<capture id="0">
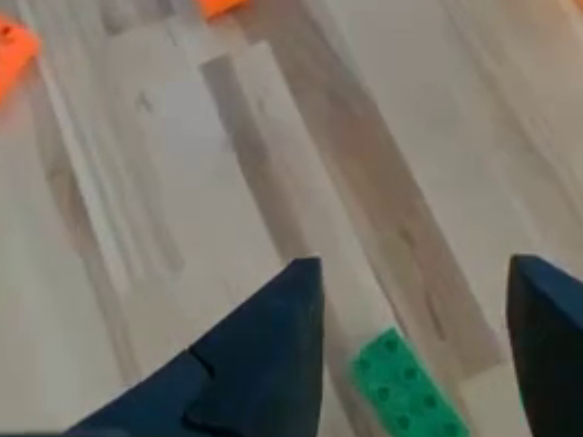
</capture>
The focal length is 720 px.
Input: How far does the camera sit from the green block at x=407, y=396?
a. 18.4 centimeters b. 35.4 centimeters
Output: b
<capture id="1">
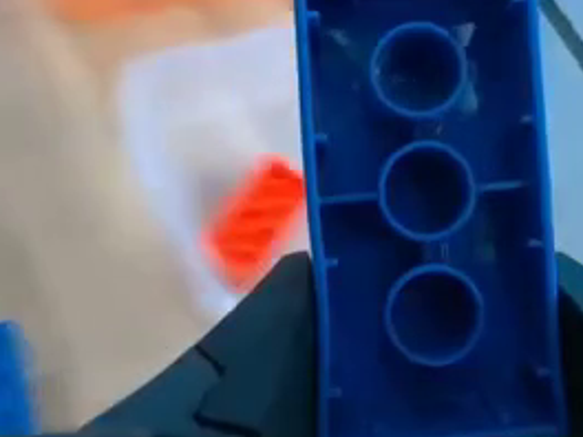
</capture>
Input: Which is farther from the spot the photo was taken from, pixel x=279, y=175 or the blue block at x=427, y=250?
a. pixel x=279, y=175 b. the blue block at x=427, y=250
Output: a
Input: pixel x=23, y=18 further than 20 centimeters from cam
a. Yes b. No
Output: a
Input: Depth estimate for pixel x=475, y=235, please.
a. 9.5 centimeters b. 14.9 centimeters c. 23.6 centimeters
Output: a
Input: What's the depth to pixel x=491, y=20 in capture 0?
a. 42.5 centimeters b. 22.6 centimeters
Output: a
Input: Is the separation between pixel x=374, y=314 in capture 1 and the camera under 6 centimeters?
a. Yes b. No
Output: b
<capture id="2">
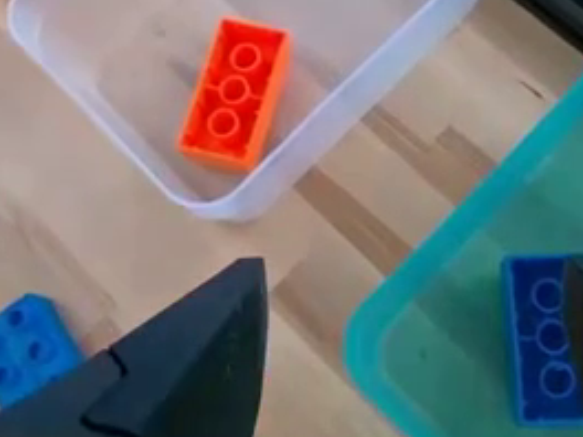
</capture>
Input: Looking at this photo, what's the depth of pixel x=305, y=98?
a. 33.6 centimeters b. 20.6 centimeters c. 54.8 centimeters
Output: a
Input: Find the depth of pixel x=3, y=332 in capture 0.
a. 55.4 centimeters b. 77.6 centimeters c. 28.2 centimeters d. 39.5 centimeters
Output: d
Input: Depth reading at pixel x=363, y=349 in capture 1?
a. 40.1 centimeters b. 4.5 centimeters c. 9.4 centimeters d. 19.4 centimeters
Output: c
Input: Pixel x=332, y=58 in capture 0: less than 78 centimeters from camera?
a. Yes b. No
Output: a
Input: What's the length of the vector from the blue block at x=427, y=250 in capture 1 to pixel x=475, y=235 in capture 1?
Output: 0.7 centimeters
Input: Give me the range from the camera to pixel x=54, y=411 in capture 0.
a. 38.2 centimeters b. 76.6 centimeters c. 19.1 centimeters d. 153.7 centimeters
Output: a
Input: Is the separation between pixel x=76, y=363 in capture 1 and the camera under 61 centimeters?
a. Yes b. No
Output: a
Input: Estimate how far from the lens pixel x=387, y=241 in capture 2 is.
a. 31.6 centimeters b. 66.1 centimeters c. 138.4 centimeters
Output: a
